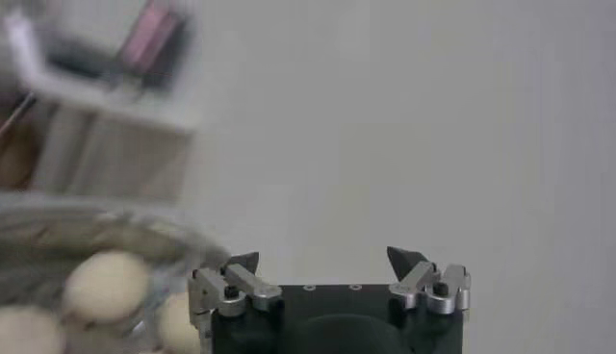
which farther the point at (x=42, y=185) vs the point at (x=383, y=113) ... The point at (x=42, y=185).
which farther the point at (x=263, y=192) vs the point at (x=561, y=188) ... The point at (x=263, y=192).
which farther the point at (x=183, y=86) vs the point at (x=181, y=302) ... The point at (x=183, y=86).
